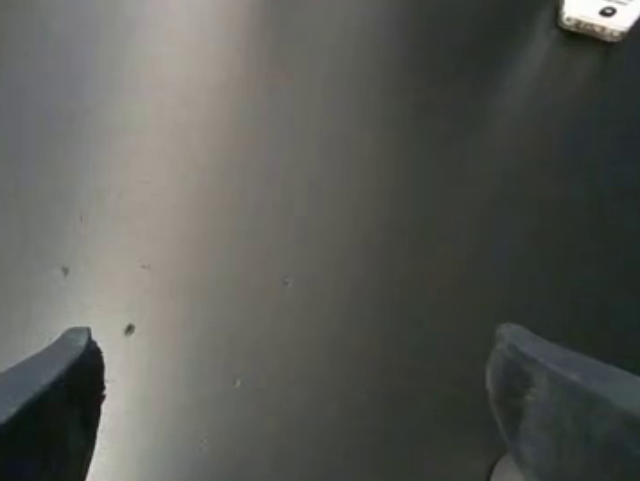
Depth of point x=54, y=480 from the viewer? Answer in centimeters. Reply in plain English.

About 7.8 cm from the camera.

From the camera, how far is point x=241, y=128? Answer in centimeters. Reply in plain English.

32.3 cm, roughly.

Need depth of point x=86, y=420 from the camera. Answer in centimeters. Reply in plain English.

Approximately 9.0 cm.

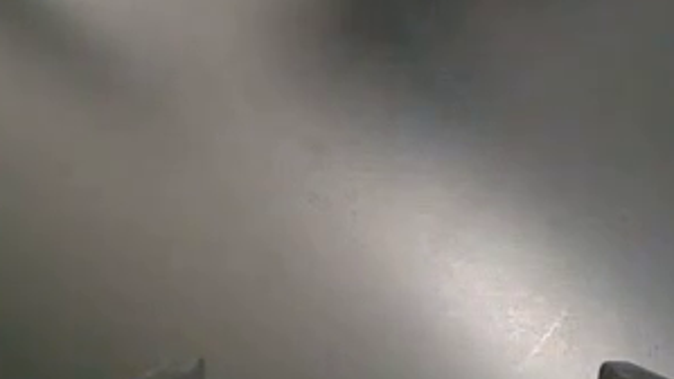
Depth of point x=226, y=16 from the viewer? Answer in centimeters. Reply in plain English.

About 35.3 cm from the camera.

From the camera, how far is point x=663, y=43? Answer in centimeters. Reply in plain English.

29.1 cm, roughly.

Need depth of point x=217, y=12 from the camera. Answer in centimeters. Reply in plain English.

Approximately 35.5 cm.

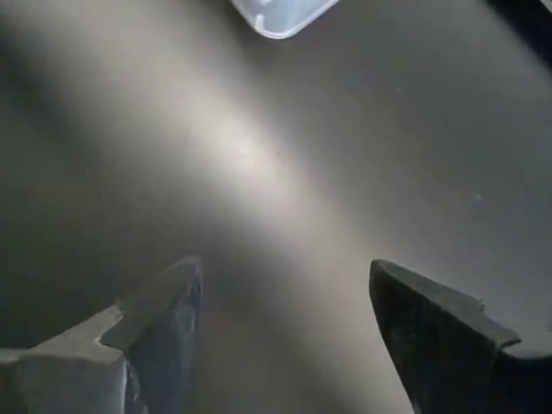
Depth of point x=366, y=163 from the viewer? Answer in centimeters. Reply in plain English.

About 28.9 cm from the camera.

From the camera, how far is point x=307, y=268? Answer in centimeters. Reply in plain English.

27.6 cm, roughly.

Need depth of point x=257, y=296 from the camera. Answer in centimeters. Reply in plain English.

Approximately 27.0 cm.

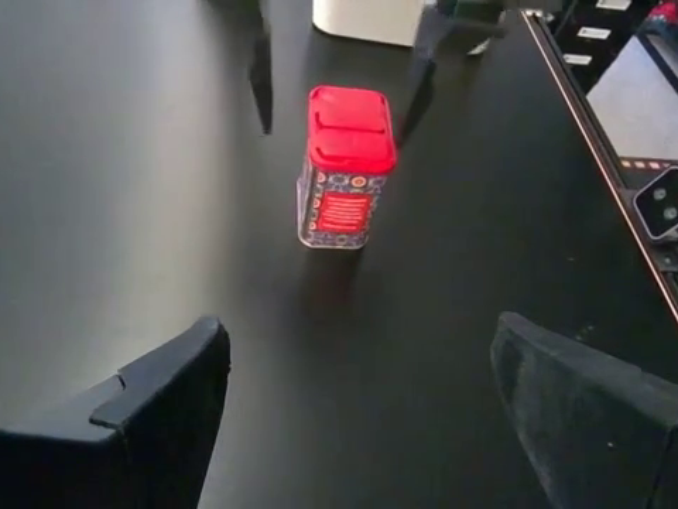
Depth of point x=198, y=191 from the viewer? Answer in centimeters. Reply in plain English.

About 31.7 cm from the camera.

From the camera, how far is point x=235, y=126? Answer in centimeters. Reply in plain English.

35.9 cm, roughly.

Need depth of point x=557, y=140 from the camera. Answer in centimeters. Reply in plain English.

Approximately 41.5 cm.

